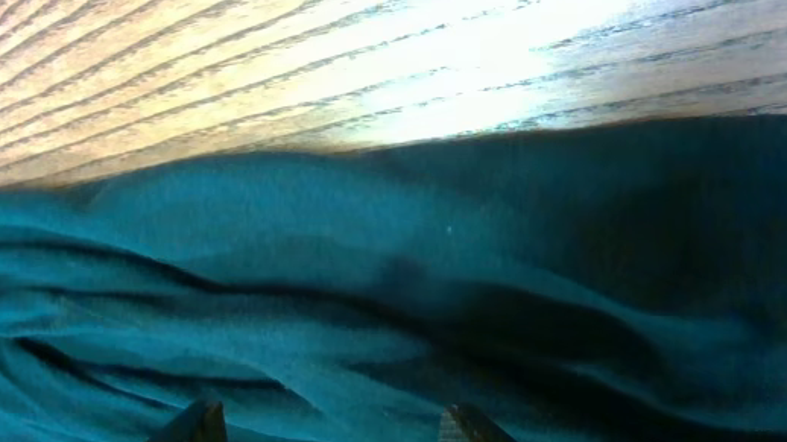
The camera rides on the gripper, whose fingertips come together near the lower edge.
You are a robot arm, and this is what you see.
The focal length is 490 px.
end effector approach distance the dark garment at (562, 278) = 4.0cm
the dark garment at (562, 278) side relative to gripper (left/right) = Right
